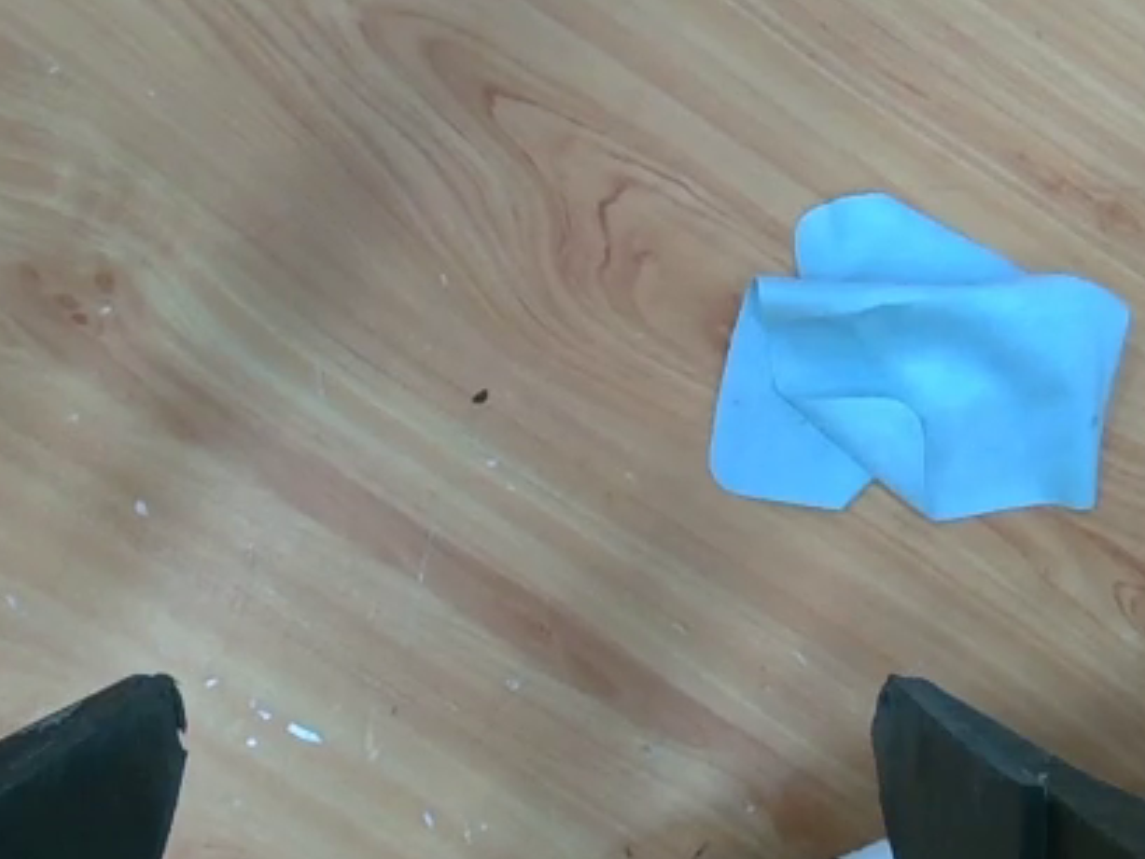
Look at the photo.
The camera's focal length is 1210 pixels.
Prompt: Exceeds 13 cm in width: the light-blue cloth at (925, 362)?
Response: No

